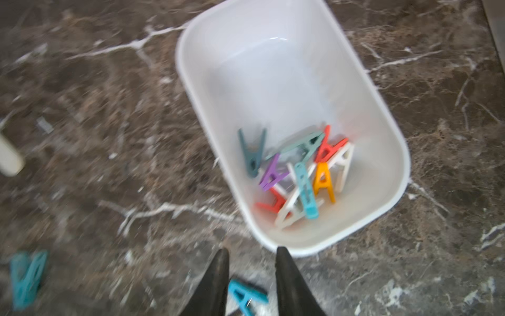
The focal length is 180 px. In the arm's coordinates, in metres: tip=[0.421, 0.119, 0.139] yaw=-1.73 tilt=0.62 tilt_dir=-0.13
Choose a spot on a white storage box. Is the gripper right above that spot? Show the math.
White storage box: at (272, 69)
Spot straight below the gripper: (253, 230)
Error right in the picture: about 0.024 m
Error up in the picture: about 0.185 m
Picture right, in the arm's axes = (cos(yaw), sin(yaw)) = (cos(-1.73), sin(-1.73)) = (-0.159, -0.987)
Picture up, in the arm's axes = (-sin(yaw), cos(yaw)) = (0.987, -0.159)
Move = error right * picture right + error up * picture up = 0.024 * (-0.159, -0.987) + 0.185 * (0.987, -0.159) = (0.179, -0.053) m
Target = tip + move = (0.421, 0.119) + (0.179, -0.053) = (0.600, 0.066) m
Length of the move = sqrt(0.179^2 + (-0.053)^2) = 0.187 m
Lined up (within 0.02 m)? 0.187 >= 0.02, so no
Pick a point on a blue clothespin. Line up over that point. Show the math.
Blue clothespin: at (246, 296)
Spot straight below the gripper: (253, 230)
Error right in the picture: about -0.008 m
Error up in the picture: about -0.081 m
Picture right, in the arm's axes = (cos(yaw), sin(yaw)) = (cos(-1.73), sin(-1.73)) = (-0.159, -0.987)
Picture up, in the arm's axes = (-sin(yaw), cos(yaw)) = (0.987, -0.159)
Move = error right * picture right + error up * picture up = -0.008 * (-0.159, -0.987) + (-0.081) * (0.987, -0.159) = (-0.079, 0.021) m
Target = tip + move = (0.421, 0.119) + (-0.079, 0.021) = (0.342, 0.140) m
Length of the move = sqrt((-0.079)^2 + 0.021^2) = 0.082 m
Lined up to begin with (within 0.02 m)? 0.082 >= 0.02, so no
